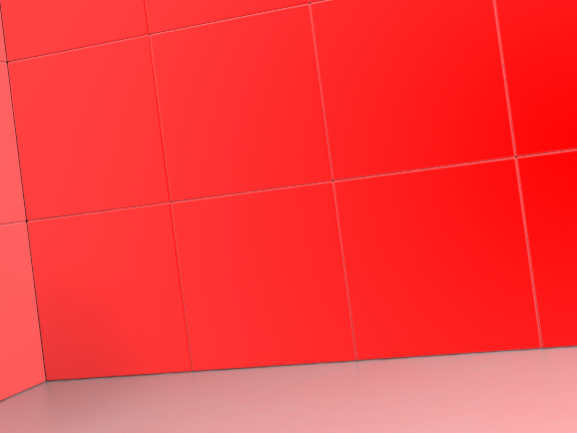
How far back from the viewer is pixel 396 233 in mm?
2414

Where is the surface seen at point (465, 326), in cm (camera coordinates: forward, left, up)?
(237, -47, -29)

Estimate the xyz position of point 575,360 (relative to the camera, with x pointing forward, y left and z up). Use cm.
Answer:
(214, -69, -34)

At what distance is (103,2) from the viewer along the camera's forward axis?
2.65m

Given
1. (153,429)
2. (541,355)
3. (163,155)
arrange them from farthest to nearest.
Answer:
(163,155) → (541,355) → (153,429)

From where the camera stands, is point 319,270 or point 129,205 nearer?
point 319,270

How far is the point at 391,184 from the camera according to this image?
2.41 m

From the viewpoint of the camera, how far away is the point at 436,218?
2.37 metres

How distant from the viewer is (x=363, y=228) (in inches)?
96.1

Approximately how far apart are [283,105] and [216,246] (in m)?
0.45

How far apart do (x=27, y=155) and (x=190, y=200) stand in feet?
1.87

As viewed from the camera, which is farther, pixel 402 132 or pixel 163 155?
pixel 163 155

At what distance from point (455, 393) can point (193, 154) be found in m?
1.05

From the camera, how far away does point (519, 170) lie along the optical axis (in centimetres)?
229

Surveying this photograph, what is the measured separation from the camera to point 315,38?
2445 millimetres

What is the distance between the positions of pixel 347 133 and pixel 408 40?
30 cm

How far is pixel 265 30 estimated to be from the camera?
2489mm

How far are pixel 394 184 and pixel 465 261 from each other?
10.9 inches

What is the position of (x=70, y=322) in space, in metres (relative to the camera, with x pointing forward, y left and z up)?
(2.76, 0.67, -0.32)

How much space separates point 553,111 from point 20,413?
63.0 inches

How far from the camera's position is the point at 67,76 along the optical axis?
106 inches

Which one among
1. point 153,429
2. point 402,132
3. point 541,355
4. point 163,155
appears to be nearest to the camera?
point 153,429
